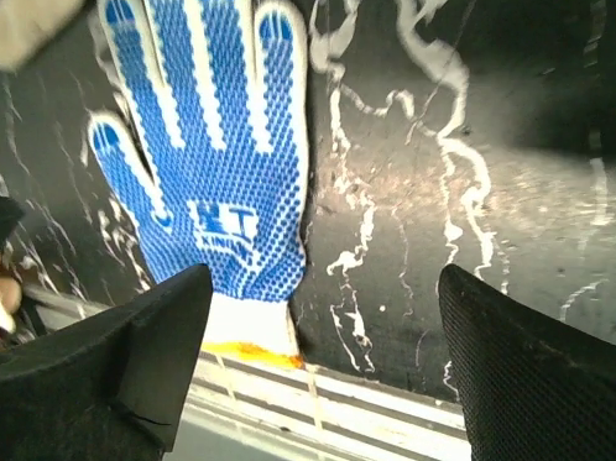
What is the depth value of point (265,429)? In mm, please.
About 347mm.
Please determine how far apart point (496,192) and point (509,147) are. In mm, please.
About 19mm.
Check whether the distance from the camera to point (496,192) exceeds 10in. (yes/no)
No.
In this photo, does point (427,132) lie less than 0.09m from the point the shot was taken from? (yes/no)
No.
